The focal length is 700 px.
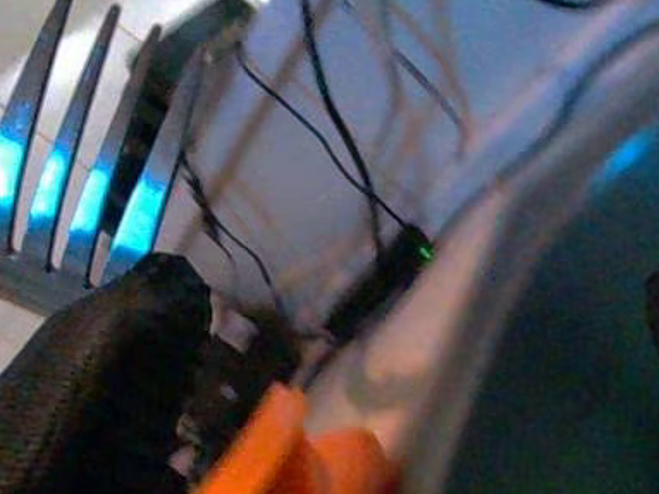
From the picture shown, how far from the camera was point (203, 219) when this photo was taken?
740 mm

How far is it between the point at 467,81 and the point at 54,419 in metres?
0.49

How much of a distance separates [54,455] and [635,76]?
43.7 cm

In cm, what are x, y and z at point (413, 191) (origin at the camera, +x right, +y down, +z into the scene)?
(7.6, -5.0, 61.1)

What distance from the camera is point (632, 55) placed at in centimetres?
42.8

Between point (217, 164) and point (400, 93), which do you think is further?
point (217, 164)

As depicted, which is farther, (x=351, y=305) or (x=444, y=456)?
(x=351, y=305)

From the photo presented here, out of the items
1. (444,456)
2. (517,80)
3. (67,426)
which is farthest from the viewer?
(517,80)

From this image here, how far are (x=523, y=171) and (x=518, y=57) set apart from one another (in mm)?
82

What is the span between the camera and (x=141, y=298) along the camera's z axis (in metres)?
0.09

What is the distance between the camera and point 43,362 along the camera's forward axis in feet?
0.24

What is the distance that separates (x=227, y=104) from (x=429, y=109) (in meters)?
0.18

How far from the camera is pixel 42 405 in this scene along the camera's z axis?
0.07 metres

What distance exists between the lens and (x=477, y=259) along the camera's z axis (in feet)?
1.57

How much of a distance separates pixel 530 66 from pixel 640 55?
0.263 ft

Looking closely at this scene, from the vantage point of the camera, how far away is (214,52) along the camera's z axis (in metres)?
0.55

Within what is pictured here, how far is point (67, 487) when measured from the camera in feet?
0.21

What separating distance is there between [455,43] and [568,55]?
82 millimetres

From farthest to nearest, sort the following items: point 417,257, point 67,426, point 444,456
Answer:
point 417,257 → point 444,456 → point 67,426

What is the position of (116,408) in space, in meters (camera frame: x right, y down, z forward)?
(-0.022, 0.017, 0.073)

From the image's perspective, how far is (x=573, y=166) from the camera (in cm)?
42.4

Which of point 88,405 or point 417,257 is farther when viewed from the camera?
point 417,257

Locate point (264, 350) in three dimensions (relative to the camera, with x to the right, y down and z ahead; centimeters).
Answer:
(-7.4, 11.9, 80.7)
